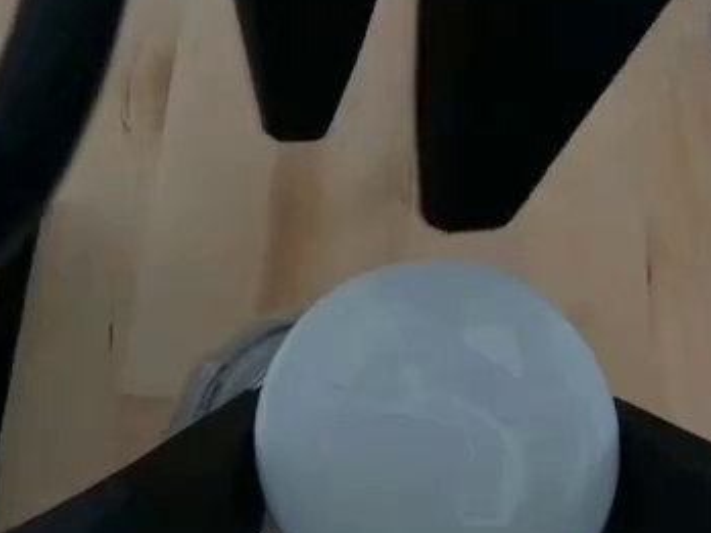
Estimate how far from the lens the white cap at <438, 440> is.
83mm
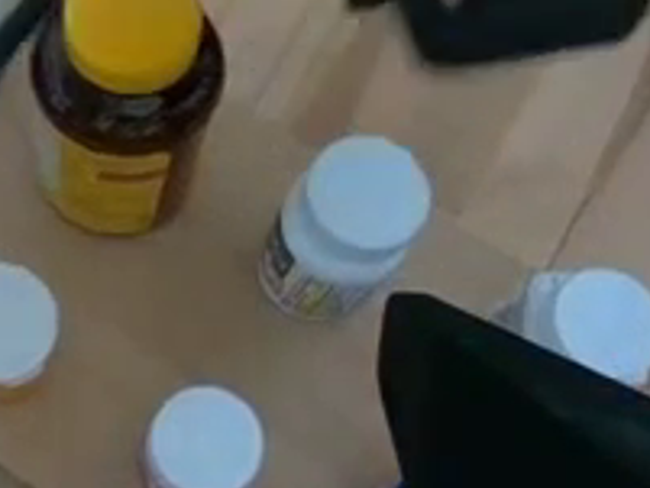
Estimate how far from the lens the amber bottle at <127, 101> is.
354mm
